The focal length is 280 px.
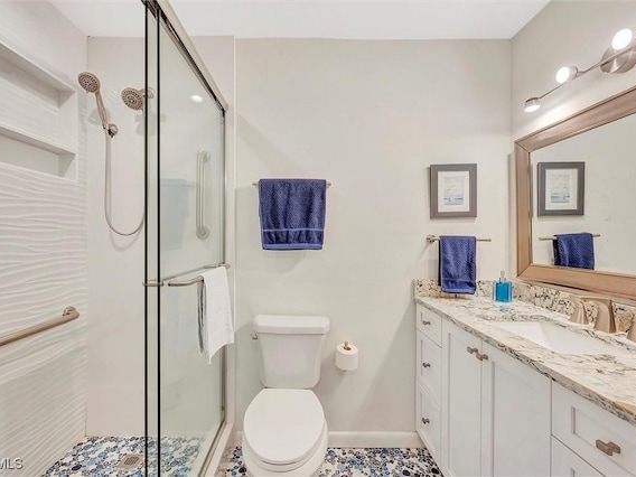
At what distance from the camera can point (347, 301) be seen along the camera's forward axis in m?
1.69

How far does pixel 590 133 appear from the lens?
1319mm

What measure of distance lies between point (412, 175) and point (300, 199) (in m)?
0.70

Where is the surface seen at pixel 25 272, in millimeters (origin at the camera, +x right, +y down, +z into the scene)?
(-1402, 163, 1250)

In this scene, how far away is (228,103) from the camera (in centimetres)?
163

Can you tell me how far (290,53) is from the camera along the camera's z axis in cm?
166

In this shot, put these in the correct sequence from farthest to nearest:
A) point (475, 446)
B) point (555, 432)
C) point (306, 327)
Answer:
point (306, 327)
point (475, 446)
point (555, 432)

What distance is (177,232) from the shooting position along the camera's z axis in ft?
3.28

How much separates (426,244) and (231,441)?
63.9 inches

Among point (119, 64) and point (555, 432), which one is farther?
point (119, 64)

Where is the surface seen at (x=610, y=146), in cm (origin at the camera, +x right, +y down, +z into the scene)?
(123, -39, 124)

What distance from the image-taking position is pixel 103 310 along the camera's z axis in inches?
62.8

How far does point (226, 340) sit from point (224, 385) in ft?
1.52

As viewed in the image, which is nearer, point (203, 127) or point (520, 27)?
point (203, 127)

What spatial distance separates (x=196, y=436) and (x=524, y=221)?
2.01 meters

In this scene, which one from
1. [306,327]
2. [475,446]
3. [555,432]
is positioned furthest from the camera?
[306,327]

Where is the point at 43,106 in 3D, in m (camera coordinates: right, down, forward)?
(-1.46, -0.70, 1.39)

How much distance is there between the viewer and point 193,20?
1.50 meters

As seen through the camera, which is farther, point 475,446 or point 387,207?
point 387,207

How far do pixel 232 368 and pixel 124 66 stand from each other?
6.32 ft

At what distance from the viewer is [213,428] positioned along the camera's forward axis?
1.41m

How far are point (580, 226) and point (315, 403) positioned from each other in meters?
1.49

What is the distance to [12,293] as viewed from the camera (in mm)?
1194
